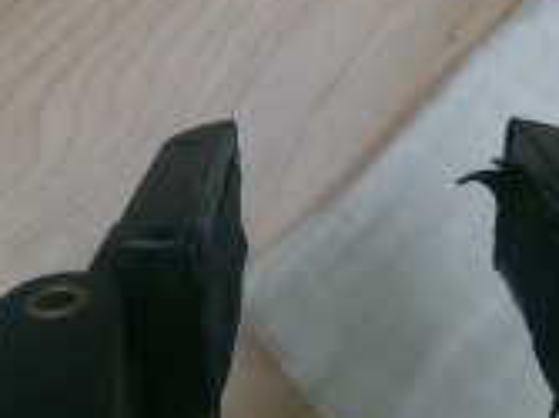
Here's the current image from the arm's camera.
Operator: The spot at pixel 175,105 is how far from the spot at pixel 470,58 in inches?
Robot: about 2.6in
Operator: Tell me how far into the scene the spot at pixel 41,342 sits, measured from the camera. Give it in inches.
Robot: about 2.8in
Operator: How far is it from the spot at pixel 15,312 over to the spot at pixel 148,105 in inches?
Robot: about 3.7in
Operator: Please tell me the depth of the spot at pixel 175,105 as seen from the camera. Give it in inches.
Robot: about 6.4in
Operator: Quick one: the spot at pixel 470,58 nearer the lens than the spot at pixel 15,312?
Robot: no
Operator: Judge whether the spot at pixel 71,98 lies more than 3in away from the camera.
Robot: yes
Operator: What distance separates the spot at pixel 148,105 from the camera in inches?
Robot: about 6.4in
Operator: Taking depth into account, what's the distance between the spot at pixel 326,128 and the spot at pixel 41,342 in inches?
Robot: about 3.9in
